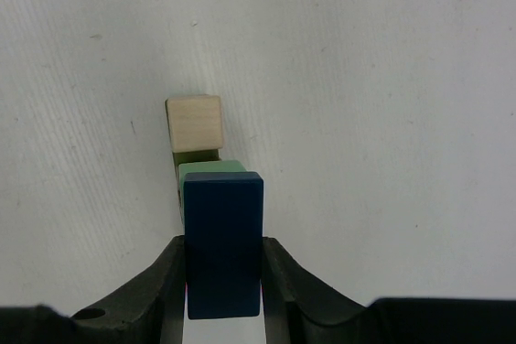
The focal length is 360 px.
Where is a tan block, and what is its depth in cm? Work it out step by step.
Position in the image: (196, 124)
Endpoints: (192, 96), (197, 150)
Size in the image = √((197 - 192)² + (150 - 96)²) = 54 px
Actual size ≈ 2.9 cm
Depth = focal length × actual size / size in the image = 360 × 2.9 / 54 = 19.3 cm
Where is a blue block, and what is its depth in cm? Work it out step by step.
Position in the image: (224, 202)
Endpoints: (185, 246), (261, 244)
Size in the image = √((261 - 185)² + (246 - 244)²) = 76 px
Actual size ≈ 2.7 cm
Depth = focal length × actual size / size in the image = 360 × 2.7 / 76 = 12.8 cm
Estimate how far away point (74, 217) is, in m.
0.256
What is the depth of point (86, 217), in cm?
25.7
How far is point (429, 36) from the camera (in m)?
0.260
